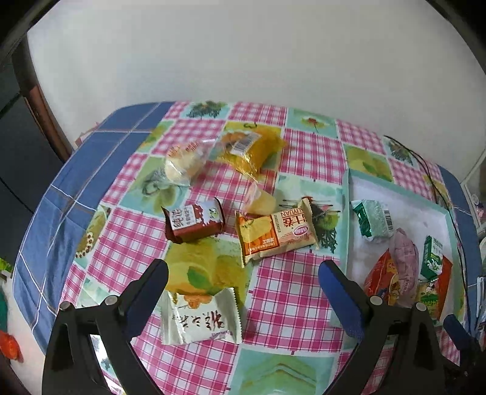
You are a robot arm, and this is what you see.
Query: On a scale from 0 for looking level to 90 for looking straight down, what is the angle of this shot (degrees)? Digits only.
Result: 55
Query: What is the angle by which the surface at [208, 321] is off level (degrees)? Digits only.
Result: 4
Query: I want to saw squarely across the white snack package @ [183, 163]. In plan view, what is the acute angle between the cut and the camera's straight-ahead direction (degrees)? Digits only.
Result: 66
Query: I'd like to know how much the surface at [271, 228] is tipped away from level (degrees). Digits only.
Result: 14
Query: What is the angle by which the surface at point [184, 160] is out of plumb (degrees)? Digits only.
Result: 59
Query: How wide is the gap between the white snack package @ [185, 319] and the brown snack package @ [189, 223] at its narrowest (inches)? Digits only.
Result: 2
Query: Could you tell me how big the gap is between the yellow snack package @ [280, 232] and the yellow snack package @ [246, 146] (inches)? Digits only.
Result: 2
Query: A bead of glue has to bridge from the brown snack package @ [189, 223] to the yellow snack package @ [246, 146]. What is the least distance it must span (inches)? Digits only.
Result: 2
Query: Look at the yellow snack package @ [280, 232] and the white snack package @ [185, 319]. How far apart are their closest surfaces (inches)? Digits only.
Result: 1
